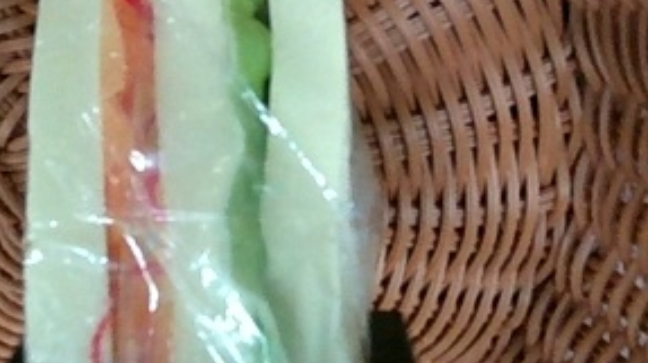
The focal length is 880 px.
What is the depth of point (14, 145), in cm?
19.8
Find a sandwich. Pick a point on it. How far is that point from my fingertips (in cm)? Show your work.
Where the fingertips would meet: at (225, 348), depth ≈ 16.3 cm
Sandwich: at (197, 271), depth ≈ 11.9 cm
Ahead = object depth − fingertip depth = 11.9 − 16.3 = -4.4 cm
Right of the fingertips ≈ -0.1 cm
Down from the fingertips ≈ -2.5 cm
Distance = √(ahead² + right² + down²) = √((-4.4)² + (-0.1)² + (-2.5)²) = 5.1 cm
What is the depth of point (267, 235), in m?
0.123
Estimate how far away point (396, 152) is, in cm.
18.9
